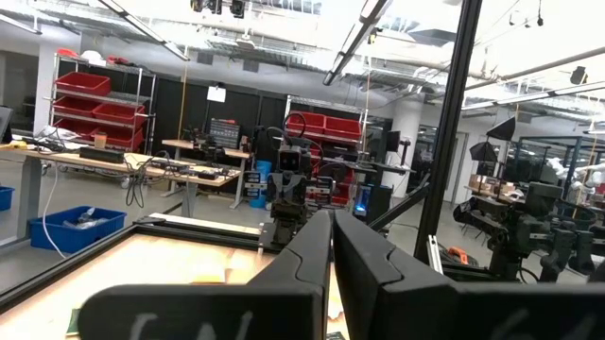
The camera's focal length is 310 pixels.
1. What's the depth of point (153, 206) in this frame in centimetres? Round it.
335
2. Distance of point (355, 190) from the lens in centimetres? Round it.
392
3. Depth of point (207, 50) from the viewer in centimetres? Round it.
485
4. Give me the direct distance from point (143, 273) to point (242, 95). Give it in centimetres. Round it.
424
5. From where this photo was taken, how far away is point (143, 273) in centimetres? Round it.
56
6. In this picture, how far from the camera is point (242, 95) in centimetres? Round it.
454
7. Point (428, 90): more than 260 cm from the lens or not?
Yes.
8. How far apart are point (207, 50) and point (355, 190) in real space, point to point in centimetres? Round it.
323
